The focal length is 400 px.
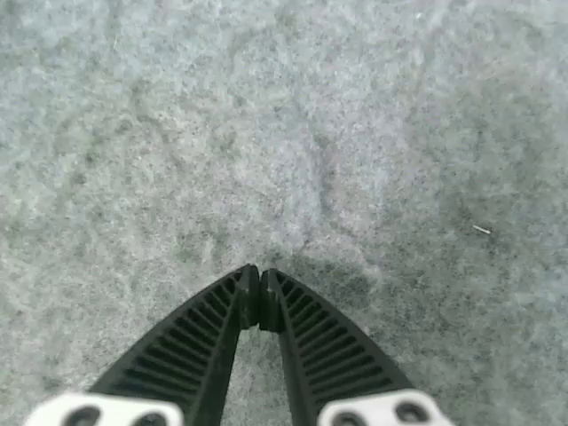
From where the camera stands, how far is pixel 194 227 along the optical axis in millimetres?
138

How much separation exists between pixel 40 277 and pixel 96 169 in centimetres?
4.1

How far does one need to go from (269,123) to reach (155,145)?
0.04m

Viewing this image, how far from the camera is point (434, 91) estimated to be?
0.14 metres

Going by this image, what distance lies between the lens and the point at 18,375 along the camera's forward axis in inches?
5.29

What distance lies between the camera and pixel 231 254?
0.450 ft

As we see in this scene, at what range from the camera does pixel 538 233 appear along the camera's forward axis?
13.7 cm

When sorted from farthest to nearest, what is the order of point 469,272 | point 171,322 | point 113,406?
1. point 469,272
2. point 171,322
3. point 113,406

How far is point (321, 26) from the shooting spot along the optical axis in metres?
0.14

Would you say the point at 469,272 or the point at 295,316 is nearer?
the point at 295,316

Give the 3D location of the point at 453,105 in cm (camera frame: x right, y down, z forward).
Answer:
(6.0, -3.6, 14.1)

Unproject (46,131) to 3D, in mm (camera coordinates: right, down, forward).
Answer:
(-81, -27, 141)

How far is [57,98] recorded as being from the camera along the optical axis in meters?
0.14

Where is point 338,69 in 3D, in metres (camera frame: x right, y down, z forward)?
(0.021, -0.049, 0.142)

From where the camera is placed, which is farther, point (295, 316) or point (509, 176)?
point (509, 176)

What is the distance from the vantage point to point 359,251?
13.7 centimetres

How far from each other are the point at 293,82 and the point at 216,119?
0.03 metres

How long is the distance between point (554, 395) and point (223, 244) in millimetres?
121

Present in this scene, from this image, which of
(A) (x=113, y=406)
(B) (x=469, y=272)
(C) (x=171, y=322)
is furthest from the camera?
(B) (x=469, y=272)

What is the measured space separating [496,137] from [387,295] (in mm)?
67

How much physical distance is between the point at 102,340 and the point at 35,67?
99 millimetres

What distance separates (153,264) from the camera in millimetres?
137

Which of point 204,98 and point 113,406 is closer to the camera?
point 113,406
